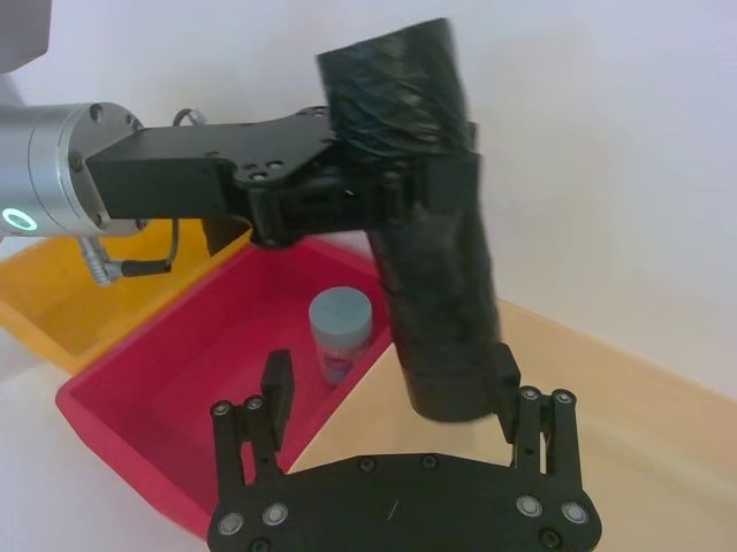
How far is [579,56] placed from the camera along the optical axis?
0.234m

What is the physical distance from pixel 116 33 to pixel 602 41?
18.27 inches

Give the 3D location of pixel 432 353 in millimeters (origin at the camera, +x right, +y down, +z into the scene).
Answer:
(25, 31, 183)

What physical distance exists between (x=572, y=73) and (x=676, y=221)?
101 mm

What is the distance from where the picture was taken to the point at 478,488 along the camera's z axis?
0.106 metres

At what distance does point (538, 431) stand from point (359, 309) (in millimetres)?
223

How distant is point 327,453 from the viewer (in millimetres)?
310

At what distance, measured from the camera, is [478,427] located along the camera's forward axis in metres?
0.371

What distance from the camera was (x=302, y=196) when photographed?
5.63 inches

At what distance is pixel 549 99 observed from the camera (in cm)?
25.6

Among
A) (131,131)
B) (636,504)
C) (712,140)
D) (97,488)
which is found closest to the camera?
(131,131)

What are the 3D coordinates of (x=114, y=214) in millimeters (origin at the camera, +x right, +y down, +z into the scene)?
(-102, -24, 178)

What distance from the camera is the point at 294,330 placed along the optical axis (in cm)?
44.6

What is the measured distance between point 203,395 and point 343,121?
327 mm

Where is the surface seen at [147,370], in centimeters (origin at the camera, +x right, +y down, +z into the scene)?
(-18.7, 8.0, 37.7)

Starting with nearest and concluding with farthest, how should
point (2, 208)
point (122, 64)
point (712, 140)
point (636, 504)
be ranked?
point (2, 208)
point (712, 140)
point (636, 504)
point (122, 64)

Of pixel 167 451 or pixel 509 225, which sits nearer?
pixel 509 225

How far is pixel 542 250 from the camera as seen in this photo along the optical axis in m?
0.320

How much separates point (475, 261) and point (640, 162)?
0.486 feet

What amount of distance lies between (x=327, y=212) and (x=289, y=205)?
0.040 ft

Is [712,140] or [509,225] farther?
[509,225]

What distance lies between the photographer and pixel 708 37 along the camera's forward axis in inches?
7.82

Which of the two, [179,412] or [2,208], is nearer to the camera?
[2,208]
